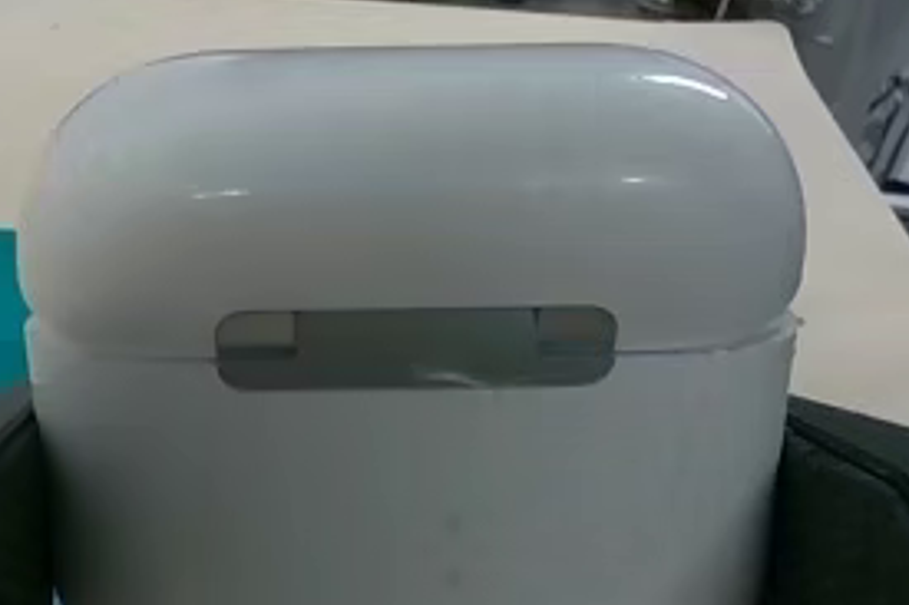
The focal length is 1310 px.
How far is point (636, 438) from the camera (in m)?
0.084
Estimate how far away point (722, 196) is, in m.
0.081
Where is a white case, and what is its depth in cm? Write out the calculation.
Position in the image: (365, 514)
Edge pixels: (36, 388), (789, 378)
Apparent size = sqrt((789 - 36)**2 + (388 - 378)**2) = 753 px
Actual size ~ 5.0 cm
Depth = focal length * actual size / apparent size = 1310 * 5.0 / 753 = 8.7 cm
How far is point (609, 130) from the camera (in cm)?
8.2
